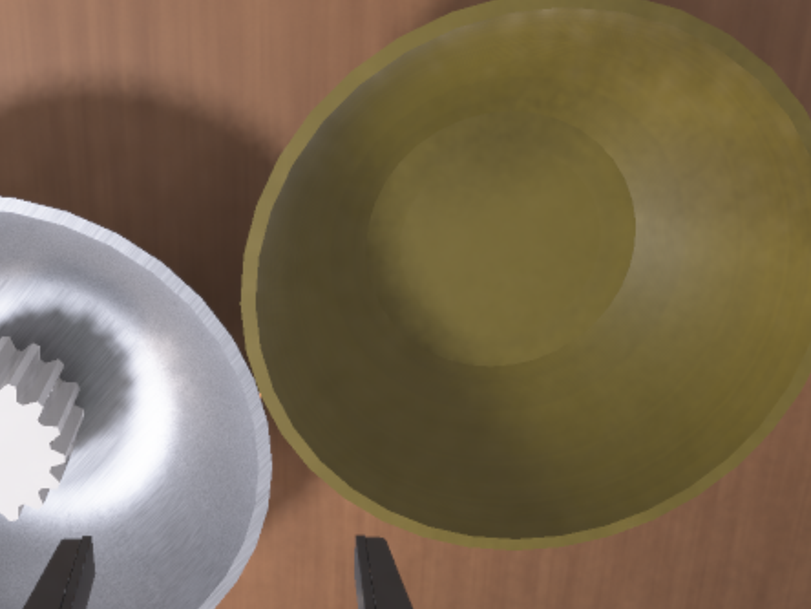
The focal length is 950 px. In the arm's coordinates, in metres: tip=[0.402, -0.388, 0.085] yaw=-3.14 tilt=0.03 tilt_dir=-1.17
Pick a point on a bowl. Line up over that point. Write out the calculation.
Bowl: pixel (541, 269)
Going straight down, the gripper lands at: (240, 388)
Offset right in the image ≈ 0.071 m
Offset up in the image ≈ 0.019 m
Image right, in the arm's axes = (cos(yaw), sin(yaw)) = (cos(-3.14), sin(-3.14)) = (-1.000, -0.002)
Image up, in the arm's axes = (-sin(yaw), cos(yaw)) = (0.002, -1.000)
Move = offset right × image right + offset up × image up = 0.071 × (-1.000, -0.002) + 0.019 × (0.002, -1.000) = (-0.071, -0.019) m
New position = tip + move = (0.402, -0.388) + (-0.071, -0.019) = (0.331, -0.407) m
Length of the move = √((-0.071)² + (-0.019)²) = 0.073 m
Already lined up (within 0.02 m)? 0.073 ≥ 0.02, so no
